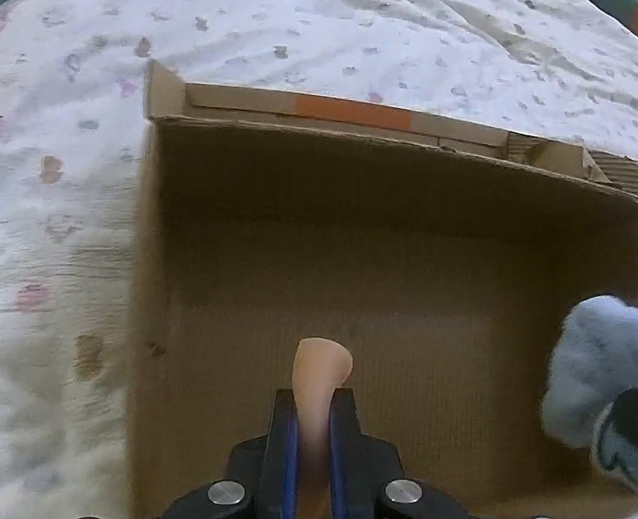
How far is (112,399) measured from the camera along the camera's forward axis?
237mm

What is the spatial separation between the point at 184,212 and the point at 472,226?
17.5cm

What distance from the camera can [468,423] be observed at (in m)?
0.27

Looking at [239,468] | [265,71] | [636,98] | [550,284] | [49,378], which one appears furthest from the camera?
[636,98]

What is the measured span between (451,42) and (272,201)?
0.56m

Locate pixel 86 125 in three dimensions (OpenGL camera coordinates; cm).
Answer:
(-20.3, 12.0, -35.5)

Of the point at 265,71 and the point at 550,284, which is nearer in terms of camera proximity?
the point at 550,284

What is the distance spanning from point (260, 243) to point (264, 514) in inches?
8.10

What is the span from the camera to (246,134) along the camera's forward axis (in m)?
0.17

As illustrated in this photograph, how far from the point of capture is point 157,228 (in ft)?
0.62

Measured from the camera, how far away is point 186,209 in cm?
24.7

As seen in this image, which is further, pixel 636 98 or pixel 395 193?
pixel 636 98

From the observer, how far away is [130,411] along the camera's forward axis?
5.38 inches

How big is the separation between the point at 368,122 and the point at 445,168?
0.565 feet

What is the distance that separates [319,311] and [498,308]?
4.99 inches

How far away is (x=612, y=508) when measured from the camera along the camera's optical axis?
0.18 m

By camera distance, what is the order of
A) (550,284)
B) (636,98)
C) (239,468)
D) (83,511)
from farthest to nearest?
(636,98) → (550,284) → (83,511) → (239,468)

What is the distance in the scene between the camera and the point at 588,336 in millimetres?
167

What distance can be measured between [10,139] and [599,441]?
0.41 metres

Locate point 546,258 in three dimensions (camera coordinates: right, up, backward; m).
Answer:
(0.172, 0.003, -0.317)

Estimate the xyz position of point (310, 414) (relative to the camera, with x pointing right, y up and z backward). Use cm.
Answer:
(-0.2, -3.8, -11.0)

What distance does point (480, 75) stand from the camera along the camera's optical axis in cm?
60.3
